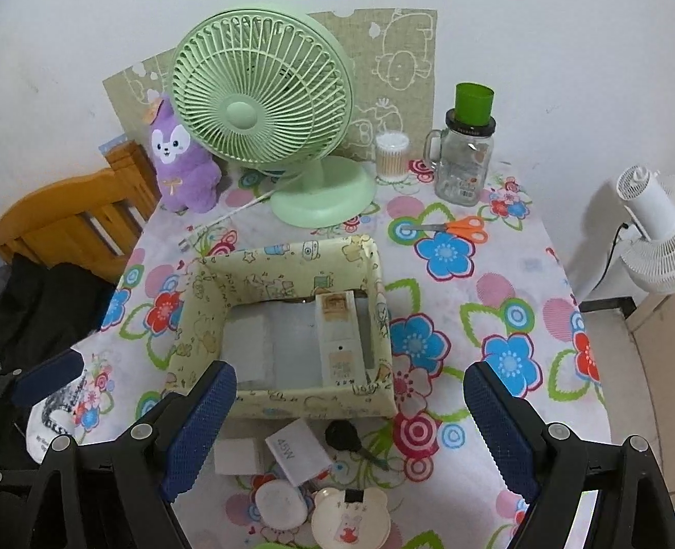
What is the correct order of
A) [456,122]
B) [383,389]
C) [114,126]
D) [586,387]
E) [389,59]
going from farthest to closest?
[114,126] → [389,59] → [456,122] → [586,387] → [383,389]

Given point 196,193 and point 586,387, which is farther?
point 196,193

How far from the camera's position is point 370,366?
0.308m

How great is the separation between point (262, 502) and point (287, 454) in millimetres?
59

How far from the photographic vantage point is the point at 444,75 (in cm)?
42.3

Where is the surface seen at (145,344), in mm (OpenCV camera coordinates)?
(-271, 97, 380)

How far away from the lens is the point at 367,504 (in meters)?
0.237

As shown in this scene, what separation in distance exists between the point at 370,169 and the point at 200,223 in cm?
31.4

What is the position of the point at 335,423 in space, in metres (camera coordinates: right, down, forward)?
(-0.003, 0.150, 0.295)

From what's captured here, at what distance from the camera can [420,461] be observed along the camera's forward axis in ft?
0.865

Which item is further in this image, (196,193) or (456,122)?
(196,193)

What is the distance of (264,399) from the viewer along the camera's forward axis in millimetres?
229

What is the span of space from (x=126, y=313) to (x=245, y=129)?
338 millimetres

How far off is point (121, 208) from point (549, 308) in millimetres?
869

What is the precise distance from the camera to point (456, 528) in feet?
0.703

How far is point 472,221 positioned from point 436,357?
22.8 cm

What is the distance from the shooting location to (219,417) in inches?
3.70

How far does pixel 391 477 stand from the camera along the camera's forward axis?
25.8 centimetres

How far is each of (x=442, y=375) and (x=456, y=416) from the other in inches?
1.93

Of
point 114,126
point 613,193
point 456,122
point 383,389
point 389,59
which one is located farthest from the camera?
point 613,193

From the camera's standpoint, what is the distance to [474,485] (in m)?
0.237

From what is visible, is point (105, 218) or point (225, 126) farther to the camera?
point (105, 218)

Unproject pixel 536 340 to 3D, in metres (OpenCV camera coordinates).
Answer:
(0.236, 0.078, 0.318)
